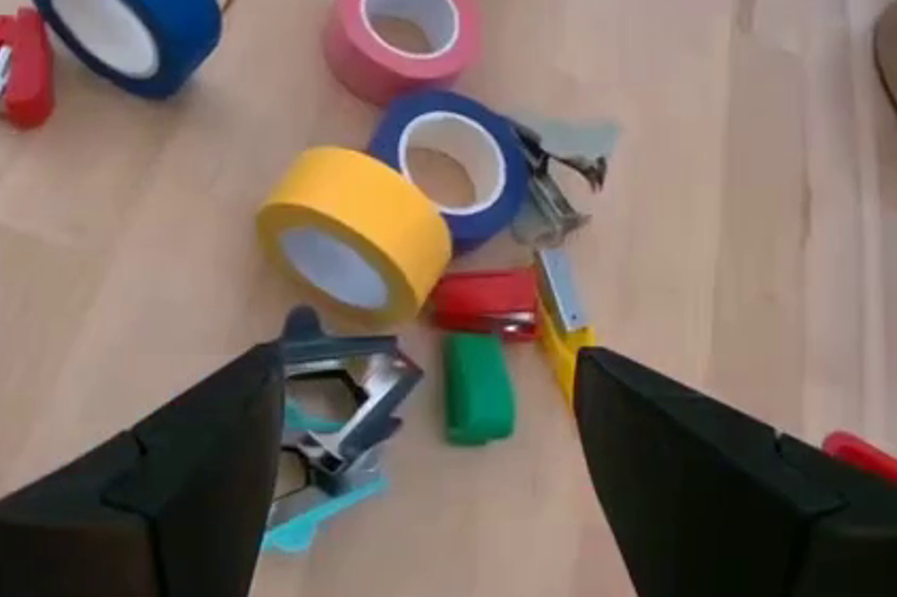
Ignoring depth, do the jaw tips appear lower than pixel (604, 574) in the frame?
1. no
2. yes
1. no
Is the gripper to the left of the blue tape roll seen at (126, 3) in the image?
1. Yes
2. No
2. No
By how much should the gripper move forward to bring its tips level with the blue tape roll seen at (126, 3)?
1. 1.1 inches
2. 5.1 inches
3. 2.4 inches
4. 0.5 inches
2. 5.1 inches
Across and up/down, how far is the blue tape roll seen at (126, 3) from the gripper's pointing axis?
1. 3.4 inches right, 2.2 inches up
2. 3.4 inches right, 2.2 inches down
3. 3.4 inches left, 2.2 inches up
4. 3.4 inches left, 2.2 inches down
3. 3.4 inches left, 2.2 inches up
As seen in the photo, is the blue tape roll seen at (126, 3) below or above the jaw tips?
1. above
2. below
1. above
